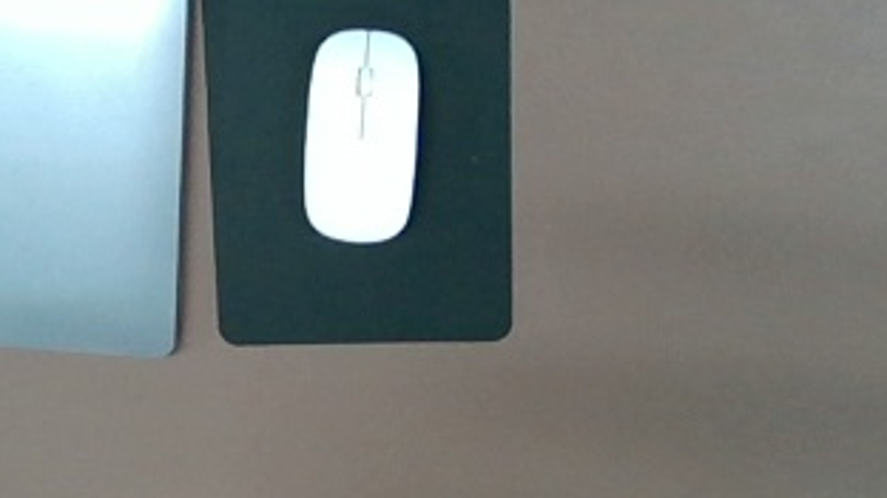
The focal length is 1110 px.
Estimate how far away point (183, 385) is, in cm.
62.6
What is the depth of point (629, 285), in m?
0.610
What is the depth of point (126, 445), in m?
0.632
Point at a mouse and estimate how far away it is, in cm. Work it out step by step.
Location: (362, 138)
Edges: (356, 243), (367, 30)
Span in the image = √((367 − 356)² + (243 − 30)²) = 213 px
Physical span ≈ 11.3 cm
Depth = focal length × physical span / span in the image = 1110 × 11.3 / 213 = 58.9 cm
